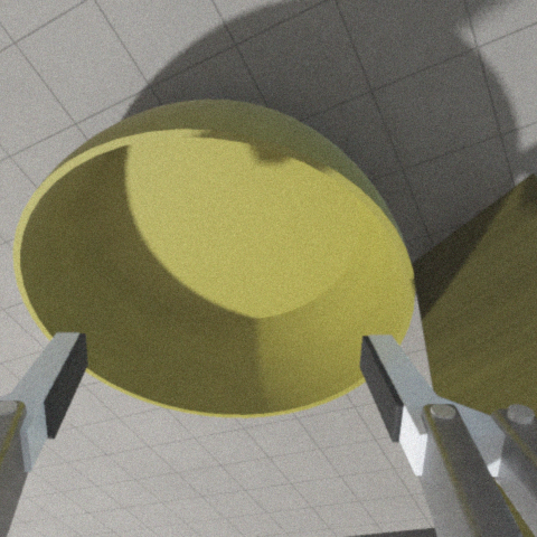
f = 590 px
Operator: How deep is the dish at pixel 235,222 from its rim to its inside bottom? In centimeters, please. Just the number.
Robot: 4
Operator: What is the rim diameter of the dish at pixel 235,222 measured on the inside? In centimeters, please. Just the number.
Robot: 11
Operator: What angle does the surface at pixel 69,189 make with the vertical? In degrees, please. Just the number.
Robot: 21
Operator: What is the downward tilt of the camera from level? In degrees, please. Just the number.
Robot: 47
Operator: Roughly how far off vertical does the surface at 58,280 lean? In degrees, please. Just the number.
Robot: 15
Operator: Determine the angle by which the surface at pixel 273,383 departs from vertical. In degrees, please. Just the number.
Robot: 13
